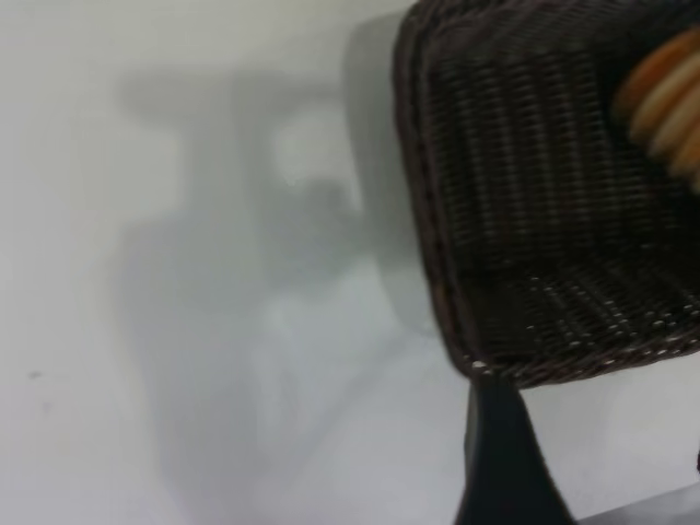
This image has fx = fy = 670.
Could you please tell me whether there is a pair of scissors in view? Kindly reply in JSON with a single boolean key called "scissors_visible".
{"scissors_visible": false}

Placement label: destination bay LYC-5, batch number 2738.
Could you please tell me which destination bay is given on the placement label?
The destination bay given is LYC-5.

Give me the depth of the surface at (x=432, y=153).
The camera is 32.2 cm from the surface at (x=432, y=153).

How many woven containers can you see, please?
Just one.

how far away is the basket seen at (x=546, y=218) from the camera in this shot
About 43.3 cm.

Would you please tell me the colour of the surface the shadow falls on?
The surface is white, with a slightly greyish tint.

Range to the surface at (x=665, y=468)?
Somewhere near 49.4 cm.

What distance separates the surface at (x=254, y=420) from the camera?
Around 43.7 cm.

